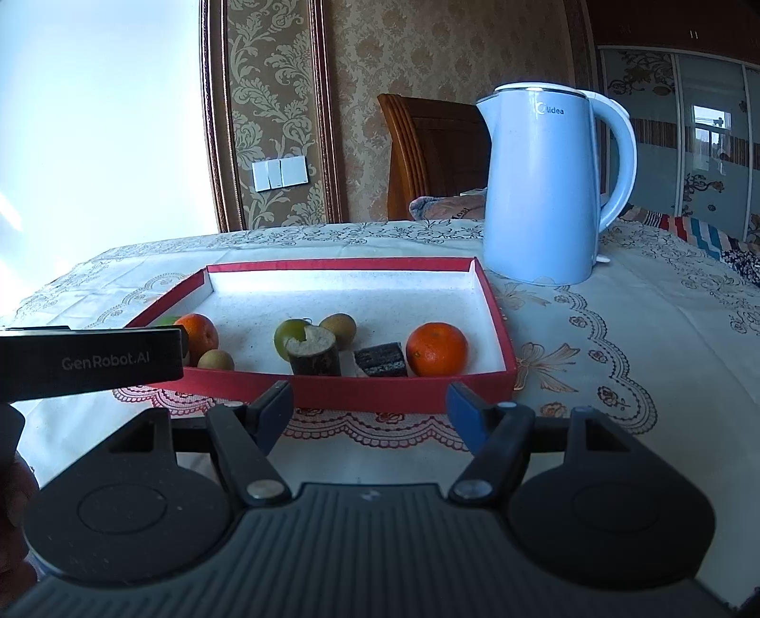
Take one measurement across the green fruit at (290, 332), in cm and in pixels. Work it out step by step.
True size ≈ 3.1 cm
Endpoints: (276, 351), (302, 319)
Apparent size = √((302 − 276)² + (351 − 319)²) = 41 px
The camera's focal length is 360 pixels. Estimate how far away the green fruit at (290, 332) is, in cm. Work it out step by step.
Distance = focal length × true size / apparent size = 360 × 3.1 / 41 = 27.2 cm
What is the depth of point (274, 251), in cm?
53.8
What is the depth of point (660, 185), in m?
2.377
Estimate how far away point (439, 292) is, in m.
0.358
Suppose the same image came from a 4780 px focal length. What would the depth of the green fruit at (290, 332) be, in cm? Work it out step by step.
Distance = focal length × true size / apparent size = 4780 × 3.1 / 41 = 361.4 cm
